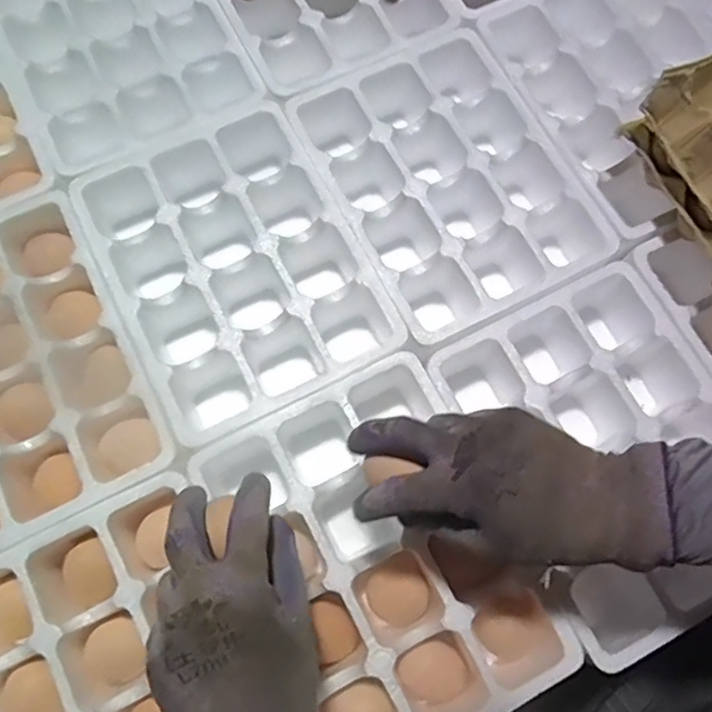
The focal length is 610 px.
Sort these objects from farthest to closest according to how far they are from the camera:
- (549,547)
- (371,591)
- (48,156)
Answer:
1. (48,156)
2. (371,591)
3. (549,547)

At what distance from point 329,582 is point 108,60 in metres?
0.468

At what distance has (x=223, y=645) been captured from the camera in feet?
0.944

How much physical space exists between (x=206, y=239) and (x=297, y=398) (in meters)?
0.178

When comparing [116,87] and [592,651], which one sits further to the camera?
[116,87]

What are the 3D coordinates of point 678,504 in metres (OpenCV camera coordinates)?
(0.156, 0.072, 0.295)

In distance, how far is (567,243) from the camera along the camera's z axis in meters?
0.533

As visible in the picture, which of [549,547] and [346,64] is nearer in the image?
[549,547]

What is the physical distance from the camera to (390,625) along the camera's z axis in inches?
17.19

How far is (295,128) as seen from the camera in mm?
506

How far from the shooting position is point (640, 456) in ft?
1.045

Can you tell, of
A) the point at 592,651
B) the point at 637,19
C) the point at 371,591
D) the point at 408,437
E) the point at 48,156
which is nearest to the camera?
the point at 408,437

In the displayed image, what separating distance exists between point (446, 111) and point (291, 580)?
0.390 metres

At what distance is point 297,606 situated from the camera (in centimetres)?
32.9

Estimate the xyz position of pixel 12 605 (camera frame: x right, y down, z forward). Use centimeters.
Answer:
(-24.6, 17.9, 43.8)

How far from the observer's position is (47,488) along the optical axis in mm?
448

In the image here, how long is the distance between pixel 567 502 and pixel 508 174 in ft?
1.157

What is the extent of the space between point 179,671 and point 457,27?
535 millimetres

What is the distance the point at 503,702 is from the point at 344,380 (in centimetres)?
23.4

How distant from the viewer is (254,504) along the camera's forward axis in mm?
332

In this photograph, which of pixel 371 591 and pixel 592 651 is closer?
pixel 592 651

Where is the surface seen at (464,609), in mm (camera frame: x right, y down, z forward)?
(72, 167, 402)

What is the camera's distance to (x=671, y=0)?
1.799 feet
